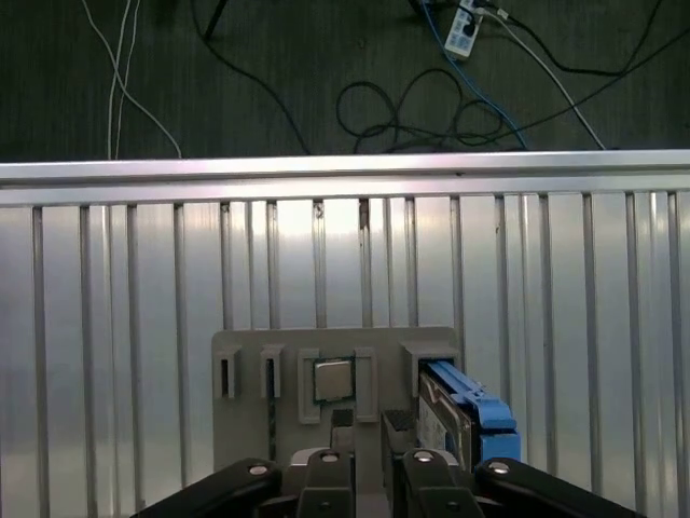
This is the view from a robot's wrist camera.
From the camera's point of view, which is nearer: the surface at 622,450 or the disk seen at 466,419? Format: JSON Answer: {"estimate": "disk seen at 466,419"}
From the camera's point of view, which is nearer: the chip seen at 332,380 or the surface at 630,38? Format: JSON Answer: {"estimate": "chip seen at 332,380"}
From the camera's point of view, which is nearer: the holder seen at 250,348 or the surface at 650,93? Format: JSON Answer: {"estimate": "holder seen at 250,348"}
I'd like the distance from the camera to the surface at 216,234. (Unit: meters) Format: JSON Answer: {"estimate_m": 0.369}
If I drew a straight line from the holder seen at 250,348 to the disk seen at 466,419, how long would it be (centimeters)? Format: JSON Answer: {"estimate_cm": 19.8}
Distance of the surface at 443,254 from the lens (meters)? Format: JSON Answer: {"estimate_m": 0.375}
